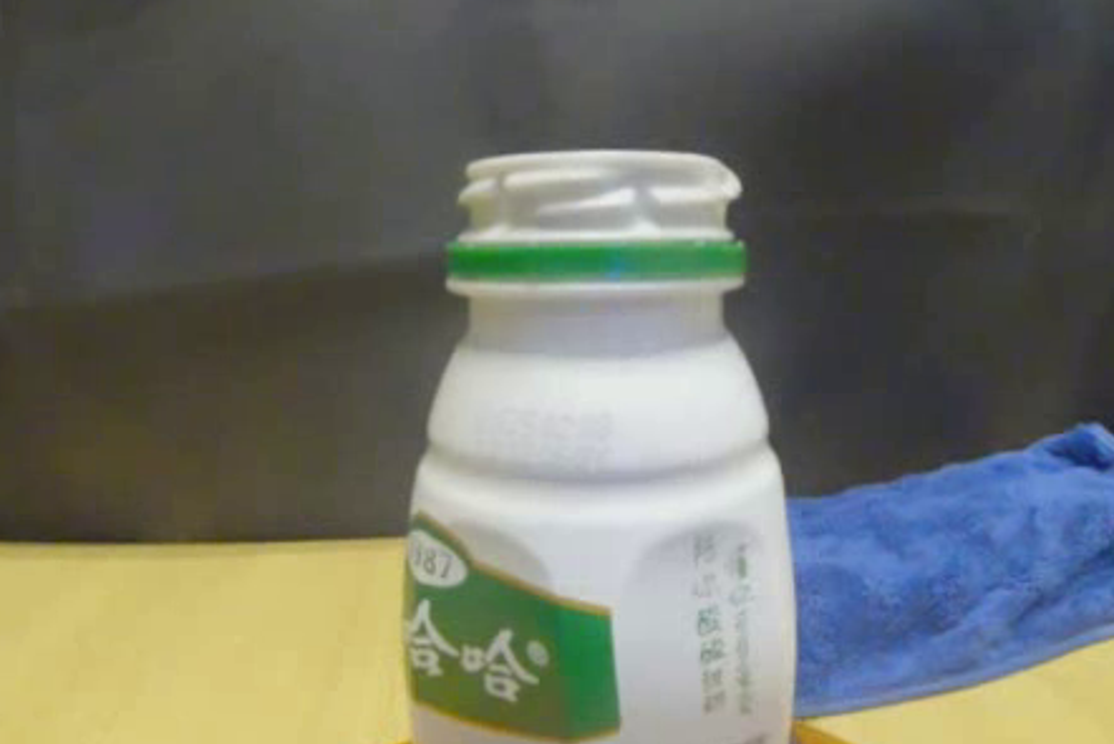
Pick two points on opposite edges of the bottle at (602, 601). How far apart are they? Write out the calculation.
Actual size ≈ 4.9 cm
Edges: (407, 601), (792, 601)
Apparent size = 792 - 407 = 385 px
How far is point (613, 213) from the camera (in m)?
0.089
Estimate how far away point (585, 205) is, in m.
0.089
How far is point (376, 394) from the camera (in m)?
0.447
